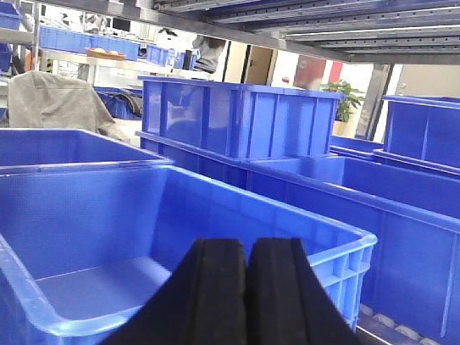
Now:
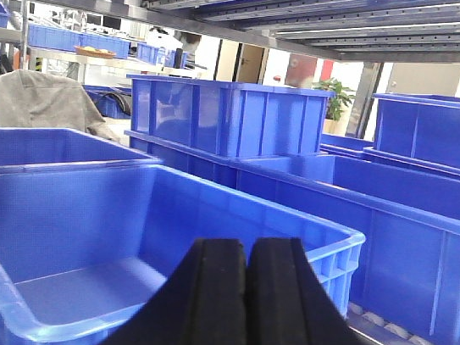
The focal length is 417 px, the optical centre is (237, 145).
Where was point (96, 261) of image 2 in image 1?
[109, 260]
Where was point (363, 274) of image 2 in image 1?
[373, 275]
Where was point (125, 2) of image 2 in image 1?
[137, 4]
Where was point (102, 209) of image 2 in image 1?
[115, 209]
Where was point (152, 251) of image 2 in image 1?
[164, 251]
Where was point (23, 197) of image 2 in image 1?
[38, 196]
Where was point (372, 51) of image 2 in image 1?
[382, 53]
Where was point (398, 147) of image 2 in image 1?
[408, 149]
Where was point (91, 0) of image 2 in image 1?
[103, 3]
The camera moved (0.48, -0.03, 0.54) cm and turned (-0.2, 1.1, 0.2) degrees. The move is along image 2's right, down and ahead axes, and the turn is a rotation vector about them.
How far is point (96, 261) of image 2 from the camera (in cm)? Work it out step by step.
Same point in image 1: (109, 260)
Lens distortion: small
With the camera's turn undone = (109, 260) rotated by (0.2, -1.1, -0.2) degrees = (101, 260)
Shift in x = 101 - 96 = 5 px, too small to triangulate
Depth ~ 64.3 cm
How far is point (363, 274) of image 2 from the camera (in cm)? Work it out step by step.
Same point in image 1: (373, 275)
Lens distortion: small
With the camera's turn undone = (373, 275) rotated by (0.2, -1.1, -0.2) degrees = (365, 272)
Shift in x = 365 - 363 = 2 px, too small to triangulate
Depth ~ 61.5 cm
